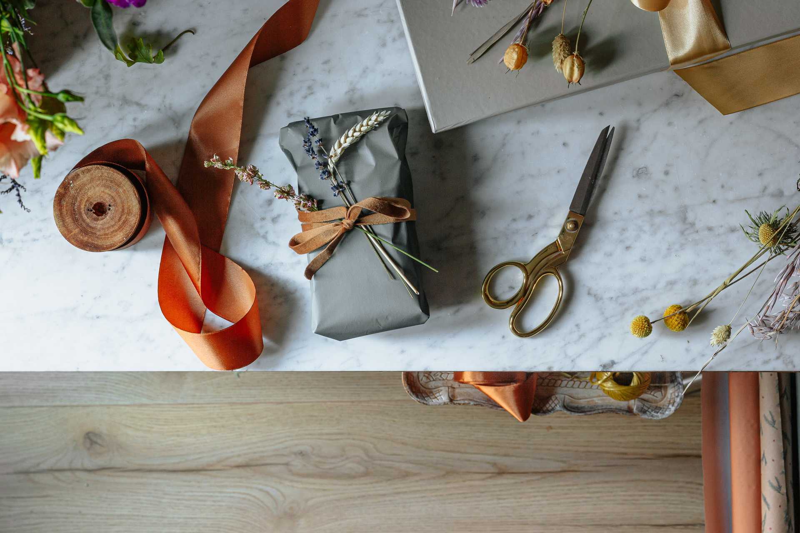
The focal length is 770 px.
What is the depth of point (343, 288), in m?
0.70
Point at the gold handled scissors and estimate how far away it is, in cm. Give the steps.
Location: (553, 248)
Edge pixels: (508, 324), (612, 128)
Size in the image = sqrt((612 - 508)**2 + (324 - 128)**2) = 222 px
Real size ~ 20.8 cm
Distance from the camera = focal length * real size / size in the image = 770 * 20.8 / 222 = 72.1 cm
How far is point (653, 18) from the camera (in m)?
0.63
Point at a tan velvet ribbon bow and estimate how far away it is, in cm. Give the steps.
Location: (343, 224)
Edge pixels: (290, 247), (407, 201)
Size in the image = sqrt((407 - 290)**2 + (247 - 201)**2) = 126 px
Real size ~ 11.3 cm
Distance from the camera = focal length * real size / size in the image = 770 * 11.3 / 126 = 69.1 cm
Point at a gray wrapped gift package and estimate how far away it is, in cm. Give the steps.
Location: (354, 259)
Edge pixels: (351, 113), (370, 332)
Size in the image = sqrt((370 - 351)**2 + (332 - 113)**2) = 220 px
Real size ~ 19.8 cm
Distance from the camera = focal length * real size / size in the image = 770 * 19.8 / 220 = 69.3 cm
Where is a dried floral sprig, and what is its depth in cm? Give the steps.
Location: (341, 188)
Edge pixels: (308, 118), (415, 293)
Size in the image = sqrt((415 - 308)**2 + (293 - 118)**2) = 205 px
Real size ~ 18.4 cm
Distance from the camera = focal length * real size / size in the image = 770 * 18.4 / 205 = 69.1 cm
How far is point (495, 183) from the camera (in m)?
0.75
